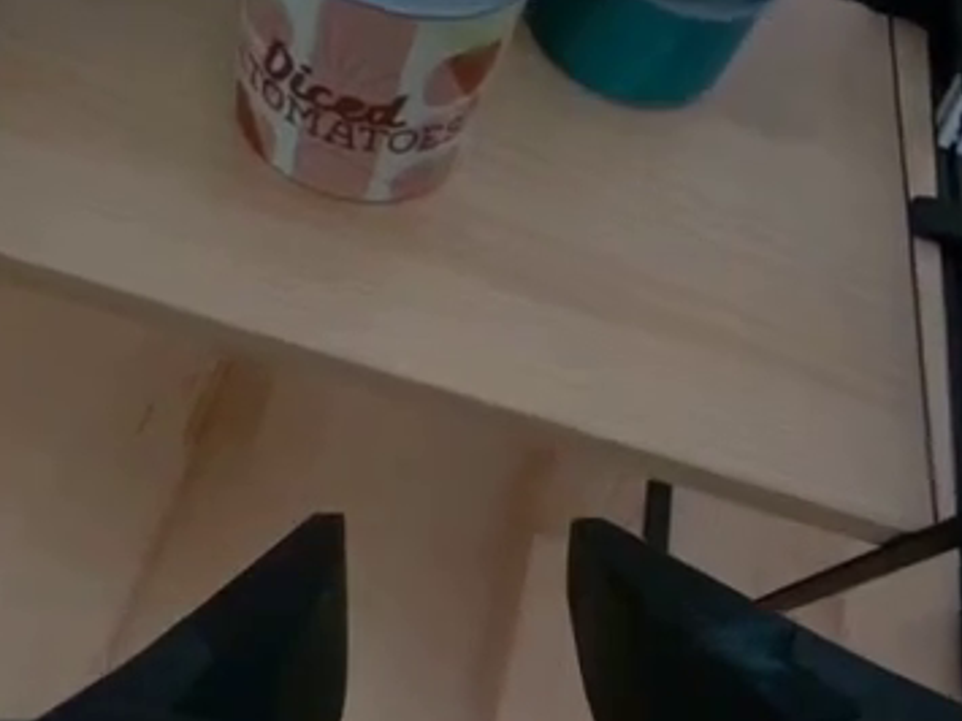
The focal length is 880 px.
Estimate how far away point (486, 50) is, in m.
0.191
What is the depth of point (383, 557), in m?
0.336
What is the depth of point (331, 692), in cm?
9.0
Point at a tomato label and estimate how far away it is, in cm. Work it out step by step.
Location: (372, 52)
Opposite edges: (243, 40), (470, 113)
Size in pixels = sqrt((470 - 243)^2 + (113 - 40)^2) = 238 px
Real size ≈ 5.4 cm
Distance = focal length * real size / size in pixels = 880 * 5.4 / 238 = 20.0 cm
